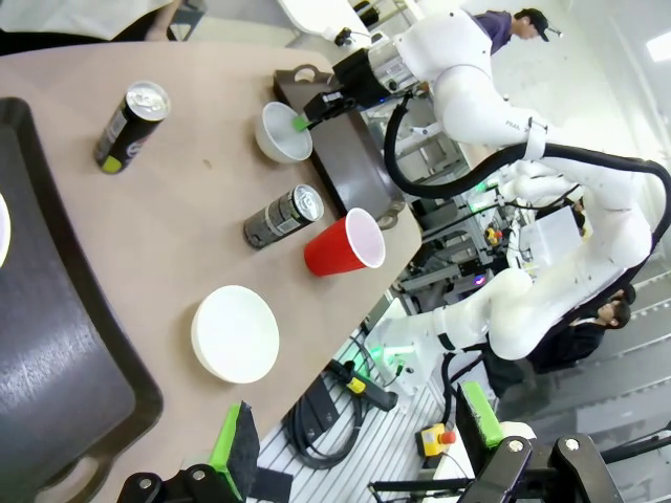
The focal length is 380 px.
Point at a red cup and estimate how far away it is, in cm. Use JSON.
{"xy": [350, 245], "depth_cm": 54.2}
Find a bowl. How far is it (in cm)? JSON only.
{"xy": [271, 130], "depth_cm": 62.9}
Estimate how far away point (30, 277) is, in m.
0.286
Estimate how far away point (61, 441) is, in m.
0.258
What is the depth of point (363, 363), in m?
0.862
